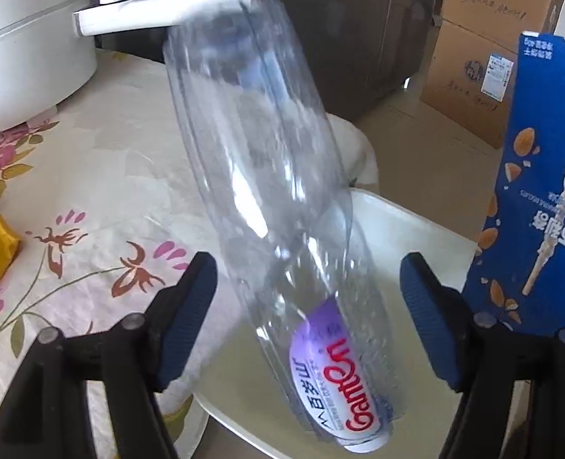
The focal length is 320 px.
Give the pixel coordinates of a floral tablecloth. 80,182
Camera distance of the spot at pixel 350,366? ~3.9 inches.
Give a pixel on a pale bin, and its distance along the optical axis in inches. 424,223, 10.1 inches
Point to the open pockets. I don't see any open pockets in this image.
